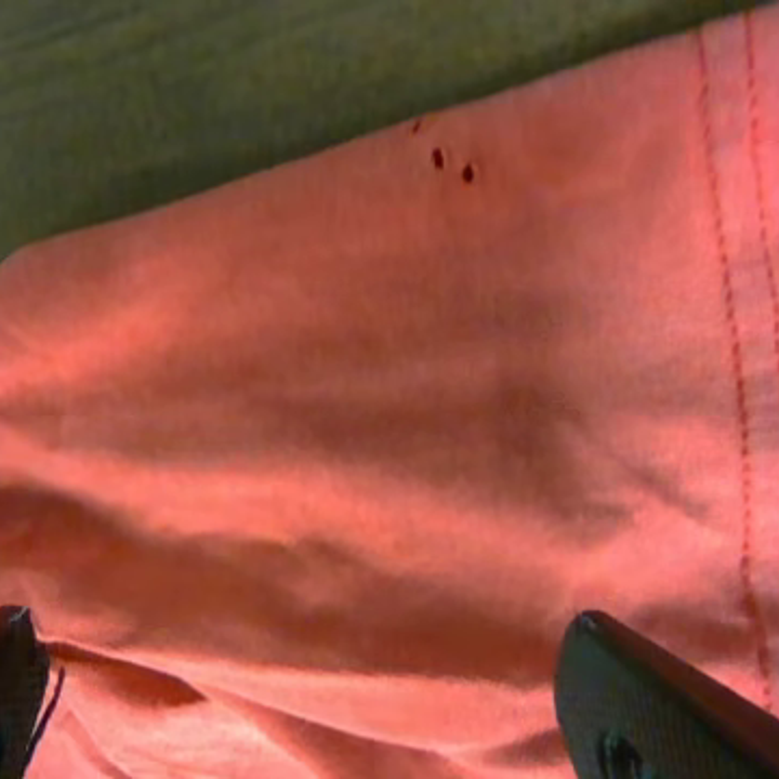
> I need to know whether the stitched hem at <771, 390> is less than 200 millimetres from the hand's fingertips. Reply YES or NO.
YES
